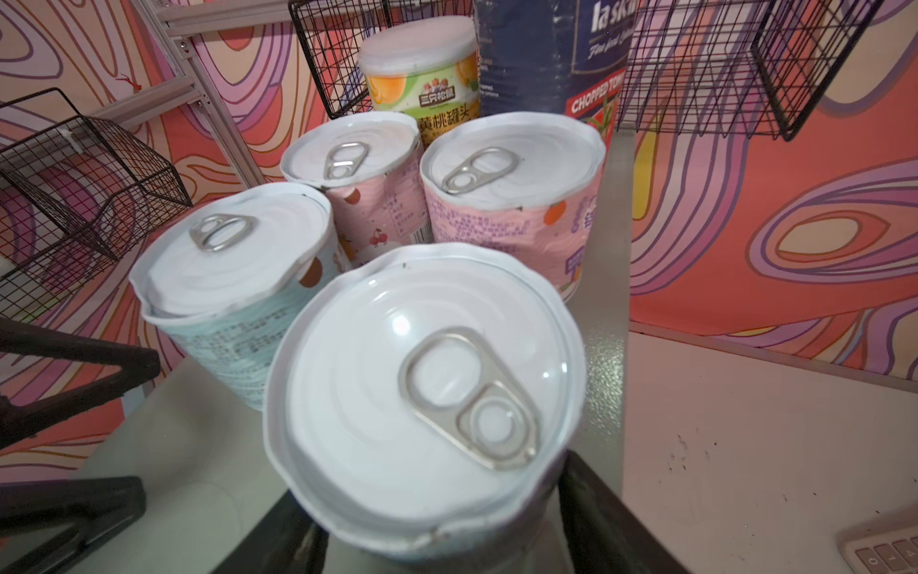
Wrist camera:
Operator: how far away is the pull-tab tin at (502,447) from the camera in this shot
Robot: about 6.2 centimeters
Operator: What's the actual width across the pull-tab tin at (502,447)?
Robot: about 1.9 centimeters
Operator: Checking: how far is the pull-tab can at (416,441) from my camera right now?
Robot: about 6.5 centimeters
Operator: Roughly how long would you say the pull-tab tin at (502,447) is?
Robot: about 3.3 centimeters
Operator: Distance, the pull-tab can at (416,441) to the pull-tab tin at (502,447)?
Robot: about 1.7 centimeters
